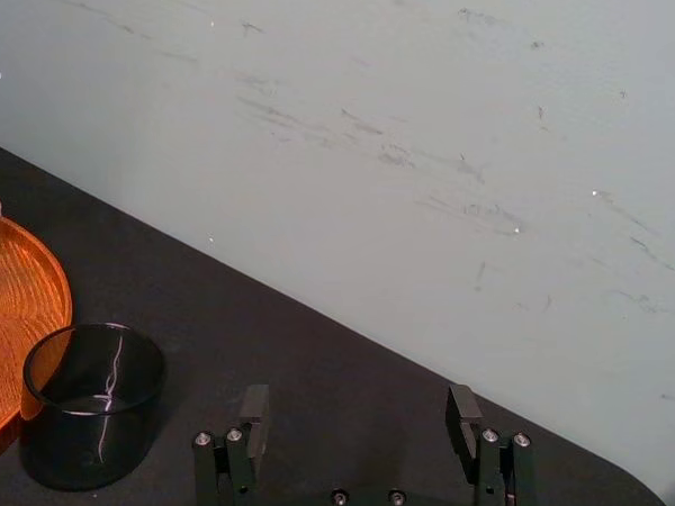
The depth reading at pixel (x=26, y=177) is 47.3cm.
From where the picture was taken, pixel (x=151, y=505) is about 22.7cm away.
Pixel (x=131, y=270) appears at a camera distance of 39.5cm.
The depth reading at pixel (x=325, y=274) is 41.8cm.
